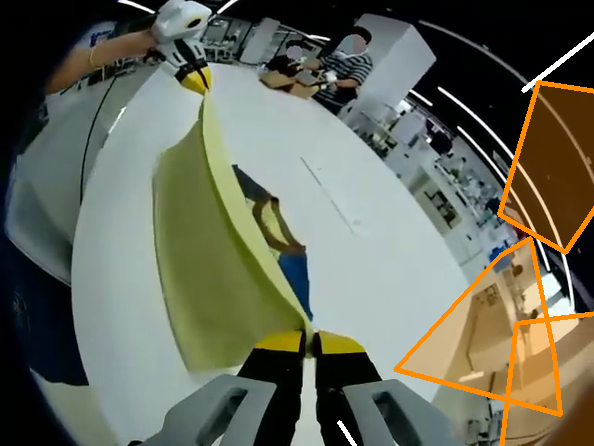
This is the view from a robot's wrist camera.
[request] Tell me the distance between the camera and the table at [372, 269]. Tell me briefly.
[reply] That's 40.7 centimetres.
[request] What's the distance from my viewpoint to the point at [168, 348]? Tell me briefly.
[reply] Maybe 15.9 centimetres.
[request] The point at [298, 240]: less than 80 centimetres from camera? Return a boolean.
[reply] true
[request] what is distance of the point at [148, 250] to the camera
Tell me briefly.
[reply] Approximately 20.8 centimetres.
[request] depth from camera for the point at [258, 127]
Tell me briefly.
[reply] Roughly 55.4 centimetres.
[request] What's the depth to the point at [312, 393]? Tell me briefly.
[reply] Looks like 19.6 centimetres.
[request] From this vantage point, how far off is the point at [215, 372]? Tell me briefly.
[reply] The point at [215, 372] sits about 16.6 centimetres away.
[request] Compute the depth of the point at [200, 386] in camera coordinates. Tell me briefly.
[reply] That's 15.1 centimetres.
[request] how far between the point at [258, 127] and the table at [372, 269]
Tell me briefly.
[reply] I'd say 54.2 centimetres.
